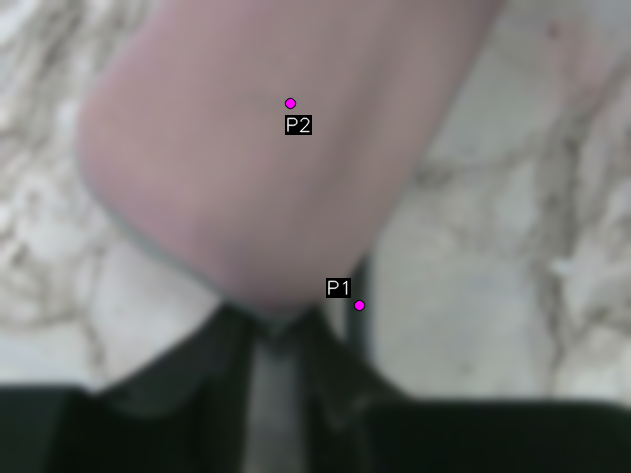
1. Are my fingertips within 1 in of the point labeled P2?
no
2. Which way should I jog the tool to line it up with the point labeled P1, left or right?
right
